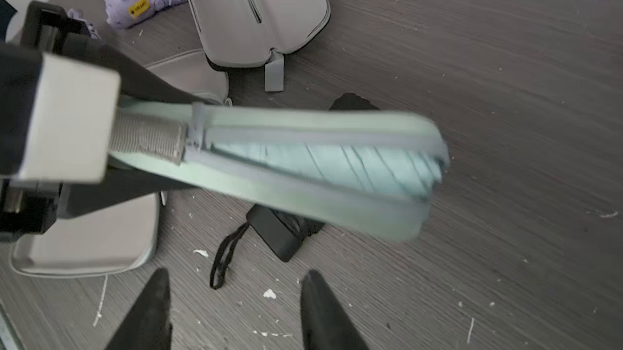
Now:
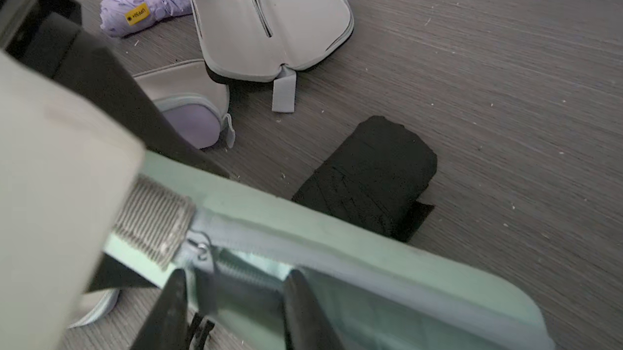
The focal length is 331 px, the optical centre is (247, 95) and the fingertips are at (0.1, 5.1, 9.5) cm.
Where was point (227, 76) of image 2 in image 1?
[225, 65]
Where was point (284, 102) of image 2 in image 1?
[274, 83]
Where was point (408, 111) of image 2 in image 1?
[377, 84]
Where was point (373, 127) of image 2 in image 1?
[345, 99]
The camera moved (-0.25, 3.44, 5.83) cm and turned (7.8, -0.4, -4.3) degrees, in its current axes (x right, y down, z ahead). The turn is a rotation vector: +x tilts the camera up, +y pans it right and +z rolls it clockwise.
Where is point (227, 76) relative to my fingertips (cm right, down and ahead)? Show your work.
Same point in image 1: (225, 65)
Lens distortion: small
With the camera's turn undone = (225, 65) rotated by (-7.8, 0.4, 4.3) degrees = (228, 109)
Shift in y = 109 - 76 = 33 px
Pixels from centre = 109 - 95 = 14 px
Depth = (focal length * move down - pixels from centre * move ahead) / shift = (331 * 3.44 - 14 * 5.83) / 33 = (1138.64 - 81.62) / 33 = 1057.02 / 33 = 32.0 cm
Right of the camera = (x - centre x) * depth / focal length = (227 - 247) * 32.0 / 331 = -1.9 cm
Down from the camera = (y - centre y) * depth / focal length = (76 - 95) * 32.0 / 331 = -1.8 cm
From the fingertips = (right, down, depth) - fingertips = (-1.9, -1.8, 32.0) - (0.1, 5.1, 9.5) = (-2.0, -6.9, 22.5) cm
Between the fingers? no
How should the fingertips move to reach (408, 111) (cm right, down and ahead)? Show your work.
Same point in image 1: (377, 84)
Lens distortion: small
With the camera's turn undone = (377, 84) rotated by (-7.8, 0.4, 4.3) degrees = (379, 139)
Shift in x = 379 - 408 = -29 px
Pixels from centre = 379 - 247 = 132 px
Depth = (focal length * move right - pixels from centre * move ahead) / shift = (331 * (-0.25) - 132 * 5.83) / (-29) = (-82.75 - 769.56) / (-29) = -852.31 / (-29) = 29.4 cm
Right of the camera ≈ 14.4 cm
Down from the camera ≈ 1.3 cm
From the fingertips = (right, down, depth) - fingertips = (14.4, 1.3, 29.4) - (0.1, 5.1, 9.5) = (14.3, -3.8, 19.9) cm
Between the fingers? no
